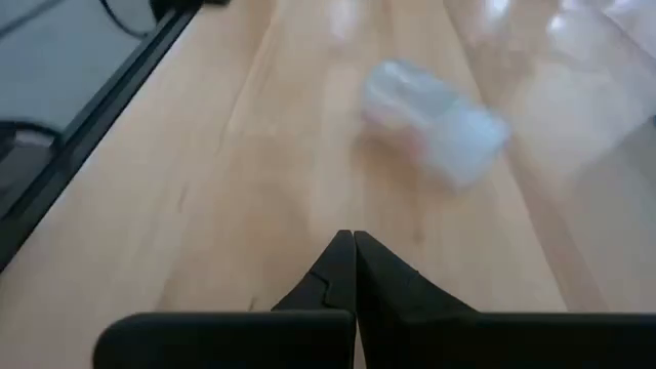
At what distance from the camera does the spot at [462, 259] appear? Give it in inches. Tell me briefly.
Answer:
The camera is separated from the spot at [462, 259] by 5in.
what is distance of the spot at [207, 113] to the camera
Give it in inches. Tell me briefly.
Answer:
The spot at [207, 113] is at a depth of 7in.
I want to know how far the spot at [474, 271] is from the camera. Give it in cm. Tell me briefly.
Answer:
The z-distance from the camera to the spot at [474, 271] is 12cm.
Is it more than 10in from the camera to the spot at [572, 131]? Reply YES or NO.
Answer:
NO
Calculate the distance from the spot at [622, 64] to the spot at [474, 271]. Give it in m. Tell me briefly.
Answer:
Taking depth into account, the spot at [622, 64] and the spot at [474, 271] are 0.22m apart.
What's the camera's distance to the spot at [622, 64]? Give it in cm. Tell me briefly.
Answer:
The spot at [622, 64] has a depth from the camera of 23cm.
